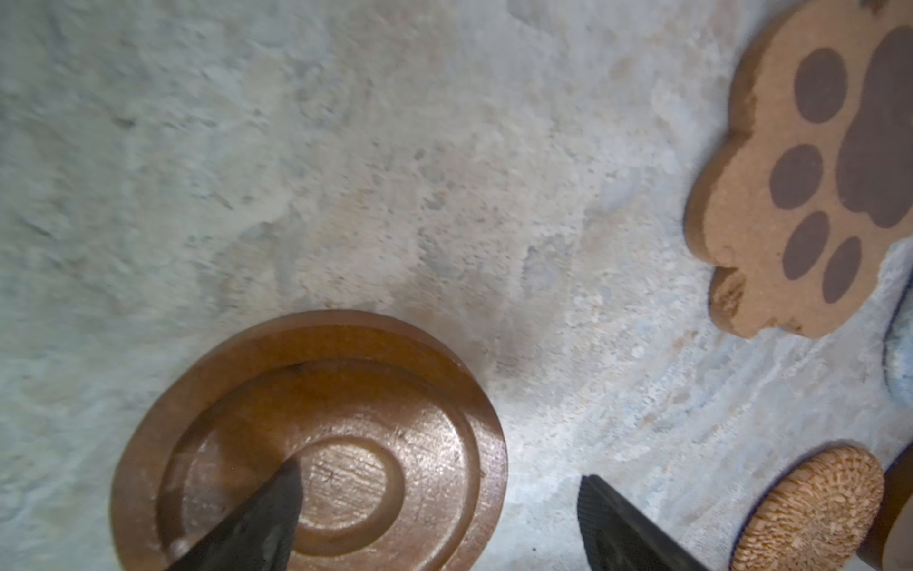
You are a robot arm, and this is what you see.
Checking the paw-print coaster at 797,215 against the brown disc at 337,389, the one nearer my gripper is the brown disc.
